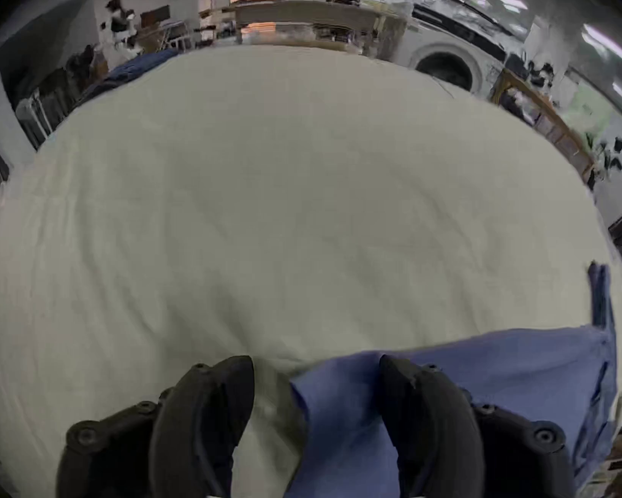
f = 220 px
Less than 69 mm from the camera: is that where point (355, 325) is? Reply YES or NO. NO
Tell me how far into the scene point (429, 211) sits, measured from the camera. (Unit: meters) Maybe 0.155 m.
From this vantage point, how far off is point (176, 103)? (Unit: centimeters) The camera is 20.9 cm from point (176, 103).
